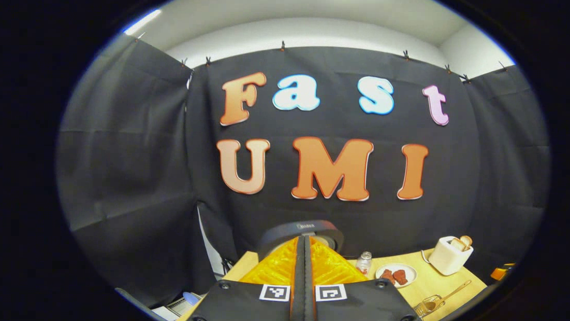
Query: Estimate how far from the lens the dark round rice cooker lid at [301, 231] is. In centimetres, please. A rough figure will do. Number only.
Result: 30
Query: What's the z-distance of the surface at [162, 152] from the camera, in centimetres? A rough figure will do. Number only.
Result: 71
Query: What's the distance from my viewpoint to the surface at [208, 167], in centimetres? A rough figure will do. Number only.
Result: 89
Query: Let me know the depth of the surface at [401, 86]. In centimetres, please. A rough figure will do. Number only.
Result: 61
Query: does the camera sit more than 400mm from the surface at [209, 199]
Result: Yes.
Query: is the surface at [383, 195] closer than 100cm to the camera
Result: Yes.
